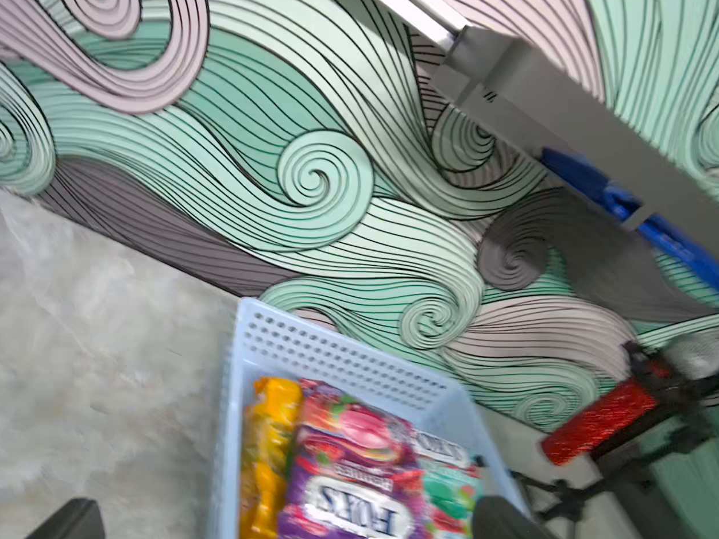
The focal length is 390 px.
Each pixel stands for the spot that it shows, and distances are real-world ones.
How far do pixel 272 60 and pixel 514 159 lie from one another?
0.331 meters

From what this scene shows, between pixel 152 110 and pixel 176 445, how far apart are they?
0.366 meters

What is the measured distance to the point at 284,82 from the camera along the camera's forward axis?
1.514 ft

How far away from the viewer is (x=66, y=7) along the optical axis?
38.0 cm

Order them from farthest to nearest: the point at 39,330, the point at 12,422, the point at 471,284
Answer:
the point at 471,284 → the point at 39,330 → the point at 12,422

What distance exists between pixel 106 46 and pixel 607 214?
1.801 ft

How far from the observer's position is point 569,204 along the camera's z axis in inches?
23.96

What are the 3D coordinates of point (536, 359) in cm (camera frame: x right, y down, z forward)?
(30.6, 15.4, 75.5)

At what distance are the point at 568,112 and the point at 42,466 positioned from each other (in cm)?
49.7

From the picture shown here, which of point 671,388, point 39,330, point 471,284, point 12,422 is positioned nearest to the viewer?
point 12,422

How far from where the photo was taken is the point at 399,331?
675mm

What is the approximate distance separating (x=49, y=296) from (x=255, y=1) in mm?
368

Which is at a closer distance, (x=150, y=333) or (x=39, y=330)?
(x=39, y=330)

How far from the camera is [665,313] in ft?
2.423

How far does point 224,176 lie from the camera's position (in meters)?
0.499

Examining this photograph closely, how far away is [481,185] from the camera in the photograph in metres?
0.574

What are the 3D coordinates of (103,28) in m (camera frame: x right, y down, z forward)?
(-0.282, -0.249, 0.396)

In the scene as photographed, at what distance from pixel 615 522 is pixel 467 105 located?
0.720 metres

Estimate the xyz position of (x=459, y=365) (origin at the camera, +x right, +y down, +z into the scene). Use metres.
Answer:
(0.173, 0.165, 0.735)

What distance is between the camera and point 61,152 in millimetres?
445

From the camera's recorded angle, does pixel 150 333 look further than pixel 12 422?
Yes

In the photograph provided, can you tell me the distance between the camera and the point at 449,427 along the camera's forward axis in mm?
545

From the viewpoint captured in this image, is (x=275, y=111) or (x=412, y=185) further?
(x=412, y=185)
